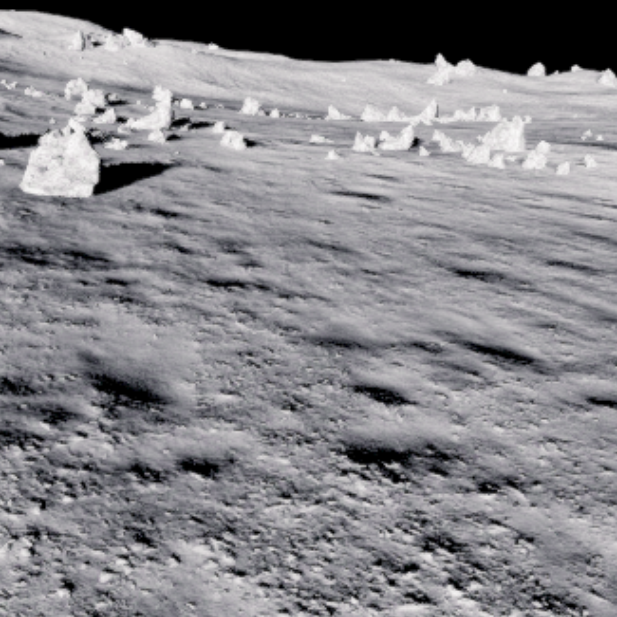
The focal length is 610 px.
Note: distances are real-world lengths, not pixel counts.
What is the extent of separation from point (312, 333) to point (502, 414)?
2.31 meters

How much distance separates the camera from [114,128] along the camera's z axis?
24831mm

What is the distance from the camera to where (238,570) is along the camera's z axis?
11.6ft

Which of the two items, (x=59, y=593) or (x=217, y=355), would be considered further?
(x=217, y=355)

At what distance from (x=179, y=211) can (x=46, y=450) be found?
321 inches

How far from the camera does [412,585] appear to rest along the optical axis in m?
3.57

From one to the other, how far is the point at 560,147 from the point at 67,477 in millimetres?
24868

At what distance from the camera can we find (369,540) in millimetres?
3885

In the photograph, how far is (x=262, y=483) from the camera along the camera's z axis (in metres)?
4.31

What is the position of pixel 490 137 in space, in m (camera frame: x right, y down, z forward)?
(7.30, -6.85, 24.64)

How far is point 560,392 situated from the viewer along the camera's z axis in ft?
20.5

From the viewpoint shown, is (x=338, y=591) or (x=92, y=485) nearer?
(x=338, y=591)

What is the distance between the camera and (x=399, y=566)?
3697 mm

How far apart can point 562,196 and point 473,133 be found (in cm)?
1359

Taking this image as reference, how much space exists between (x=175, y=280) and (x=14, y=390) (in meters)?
3.35

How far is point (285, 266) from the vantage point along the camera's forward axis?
925 centimetres

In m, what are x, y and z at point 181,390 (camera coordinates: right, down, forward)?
(-1.14, 0.73, 5.42)

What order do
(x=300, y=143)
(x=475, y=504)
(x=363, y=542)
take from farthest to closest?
(x=300, y=143) > (x=475, y=504) > (x=363, y=542)

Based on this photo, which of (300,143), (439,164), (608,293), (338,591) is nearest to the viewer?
(338,591)

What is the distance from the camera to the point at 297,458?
4639mm

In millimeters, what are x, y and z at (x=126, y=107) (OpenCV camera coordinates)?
(-10521, -11579, 34990)

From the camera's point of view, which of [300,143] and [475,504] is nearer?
[475,504]

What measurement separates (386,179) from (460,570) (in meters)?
15.1
